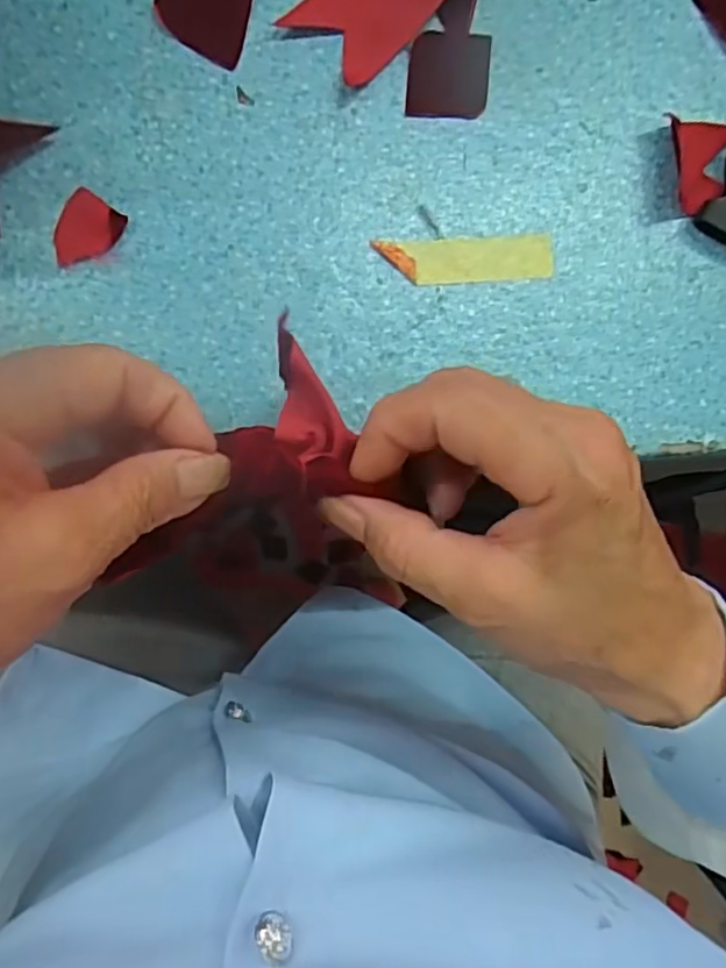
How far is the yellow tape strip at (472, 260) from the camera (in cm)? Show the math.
Edges: (380, 256), (553, 250)
Physical size ≈ 6.9 cm
Apparent size = sqrt((553 - 380)^2 + (256 - 250)^2) = 173 px
Focal length ≈ 700 px
Distance = focal length * physical size / apparent size = 700 * 6.9 / 173 = 27.9 cm
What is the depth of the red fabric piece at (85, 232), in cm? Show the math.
Edges: (105, 202), (59, 267)
Physical size ≈ 2.9 cm
Apparent size = sqrt((105 - 59)^2 + (267 - 202)^2) = 80 px
Distance = focal length * physical size / apparent size = 700 * 2.9 / 80 = 25.4 cm
